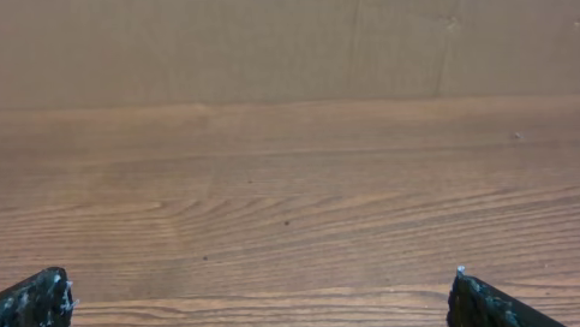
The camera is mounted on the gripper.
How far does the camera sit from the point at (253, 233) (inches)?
approximately 14.1 in

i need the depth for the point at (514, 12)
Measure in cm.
approximately 59.2 cm

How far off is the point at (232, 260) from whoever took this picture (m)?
approximately 0.330 m

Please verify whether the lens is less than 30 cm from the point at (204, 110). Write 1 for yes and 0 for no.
0

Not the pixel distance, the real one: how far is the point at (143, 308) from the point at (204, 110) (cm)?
approximately 36.1 cm

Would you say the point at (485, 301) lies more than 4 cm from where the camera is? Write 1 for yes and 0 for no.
1

